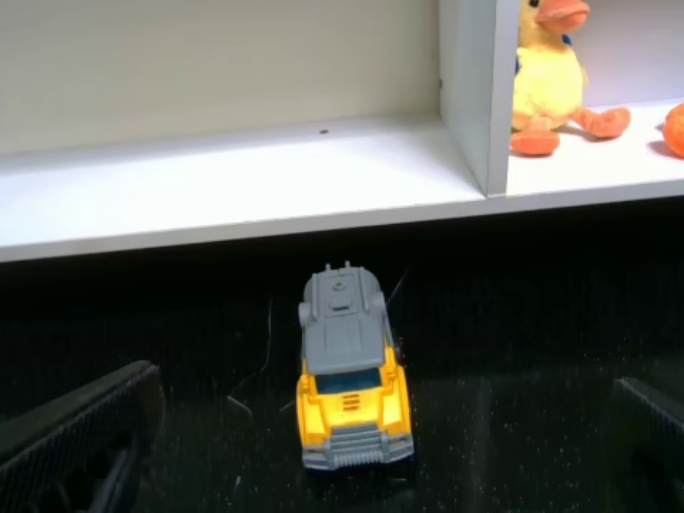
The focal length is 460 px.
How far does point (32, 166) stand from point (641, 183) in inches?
20.05

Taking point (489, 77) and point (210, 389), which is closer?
point (489, 77)

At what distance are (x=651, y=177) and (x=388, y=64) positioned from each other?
9.50 inches

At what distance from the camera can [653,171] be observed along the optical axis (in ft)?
0.929

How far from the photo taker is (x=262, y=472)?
0.254 m

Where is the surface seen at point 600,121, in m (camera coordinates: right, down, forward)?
(0.189, -0.098, 0.328)

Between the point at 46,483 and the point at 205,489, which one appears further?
the point at 205,489

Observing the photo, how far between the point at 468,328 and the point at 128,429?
27.1 centimetres

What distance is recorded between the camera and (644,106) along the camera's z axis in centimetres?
38.5

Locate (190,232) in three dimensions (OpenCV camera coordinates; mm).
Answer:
(-98, -15, 304)

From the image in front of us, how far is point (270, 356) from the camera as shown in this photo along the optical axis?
0.327m

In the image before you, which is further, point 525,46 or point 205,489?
point 525,46

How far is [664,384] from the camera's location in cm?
26.4

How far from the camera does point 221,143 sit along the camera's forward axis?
1.424ft

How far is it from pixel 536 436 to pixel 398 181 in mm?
179

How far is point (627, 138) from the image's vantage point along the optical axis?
0.329 metres

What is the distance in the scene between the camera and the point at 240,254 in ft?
1.473

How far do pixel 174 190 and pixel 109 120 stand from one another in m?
0.167

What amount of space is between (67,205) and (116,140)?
0.141 m

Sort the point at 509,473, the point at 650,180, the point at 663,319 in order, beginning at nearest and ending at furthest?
the point at 509,473 → the point at 650,180 → the point at 663,319

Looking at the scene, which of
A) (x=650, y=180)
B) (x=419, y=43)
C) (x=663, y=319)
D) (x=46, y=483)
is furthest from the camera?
(x=419, y=43)

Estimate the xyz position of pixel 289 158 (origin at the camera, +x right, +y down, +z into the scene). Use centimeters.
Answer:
(-4.2, -7.9, 37.7)

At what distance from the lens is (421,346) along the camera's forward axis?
316mm
